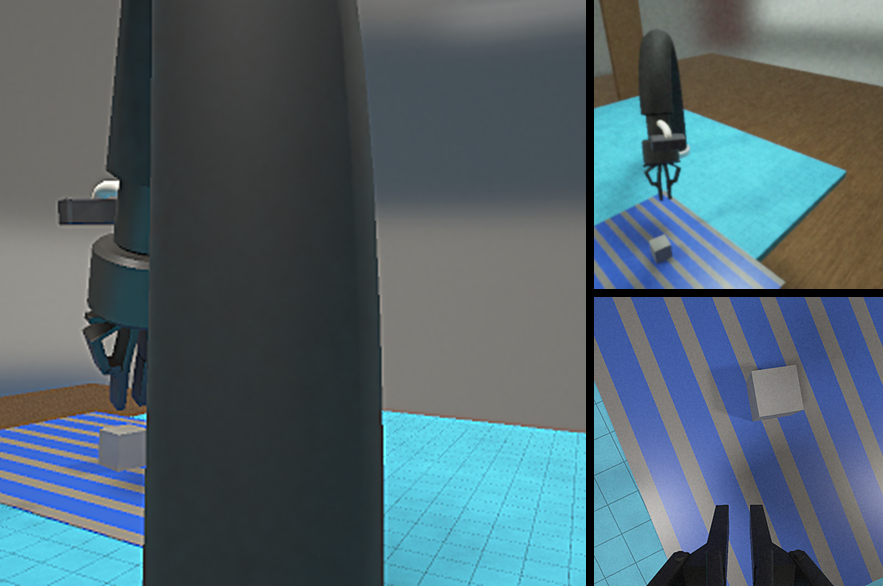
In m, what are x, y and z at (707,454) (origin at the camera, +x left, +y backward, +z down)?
(0.028, -0.239, 0.012)

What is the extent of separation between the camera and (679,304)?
240mm

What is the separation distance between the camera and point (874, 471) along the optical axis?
0.25 meters

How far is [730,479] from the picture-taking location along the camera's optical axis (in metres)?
0.24

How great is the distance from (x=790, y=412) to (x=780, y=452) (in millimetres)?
47

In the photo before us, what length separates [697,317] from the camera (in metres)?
0.24

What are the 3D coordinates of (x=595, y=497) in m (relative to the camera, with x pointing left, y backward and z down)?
(0.126, -0.231, 0.049)

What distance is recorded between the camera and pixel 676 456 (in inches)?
9.30

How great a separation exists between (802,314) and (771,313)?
3.1 cm

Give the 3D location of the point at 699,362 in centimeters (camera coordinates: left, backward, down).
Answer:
(3.6, -24.0, -7.2)

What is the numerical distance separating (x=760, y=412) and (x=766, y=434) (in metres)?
0.04

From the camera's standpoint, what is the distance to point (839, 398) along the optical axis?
25.1cm

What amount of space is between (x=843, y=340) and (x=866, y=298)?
0.165 ft

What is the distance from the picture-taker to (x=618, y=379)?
233 millimetres

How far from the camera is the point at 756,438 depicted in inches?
9.57

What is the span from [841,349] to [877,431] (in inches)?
3.50

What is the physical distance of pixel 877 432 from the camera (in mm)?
254

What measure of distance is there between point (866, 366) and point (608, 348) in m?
0.24
